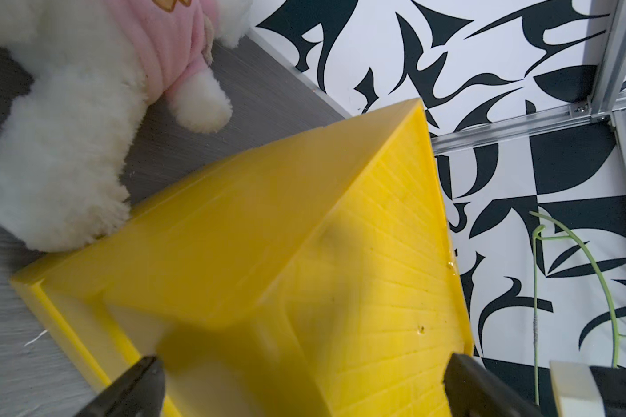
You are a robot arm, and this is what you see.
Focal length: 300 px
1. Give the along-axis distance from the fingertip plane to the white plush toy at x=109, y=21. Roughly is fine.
15 cm along the approach axis.
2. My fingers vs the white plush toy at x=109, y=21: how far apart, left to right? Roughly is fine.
For the white plush toy at x=109, y=21: 12 cm to the left.
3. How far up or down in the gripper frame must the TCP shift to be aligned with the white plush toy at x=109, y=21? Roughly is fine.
Around 10 cm up, I think.
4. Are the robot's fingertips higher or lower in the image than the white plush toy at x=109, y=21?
The robot's fingertips are lower in the image.
